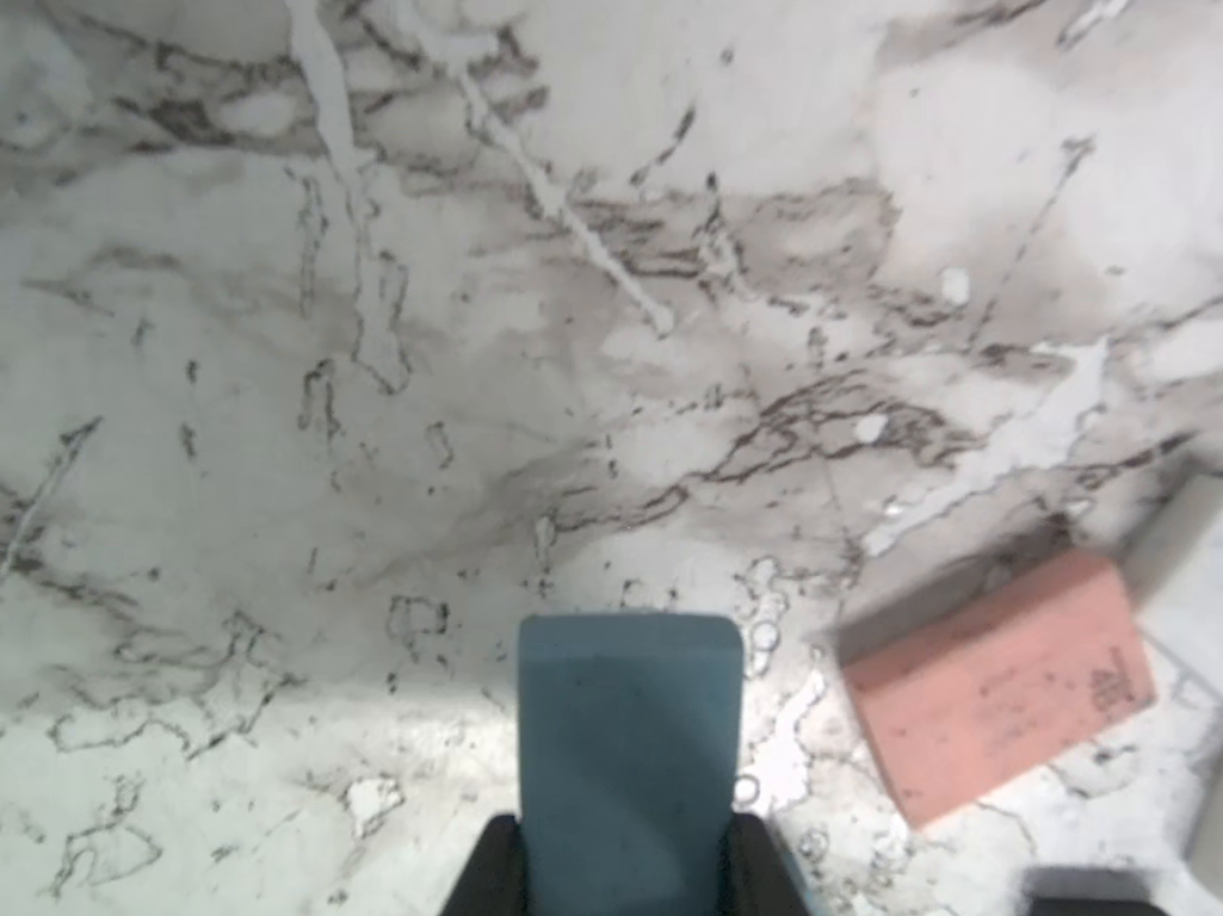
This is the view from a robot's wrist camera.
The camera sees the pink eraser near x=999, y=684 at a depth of 11.7 cm.
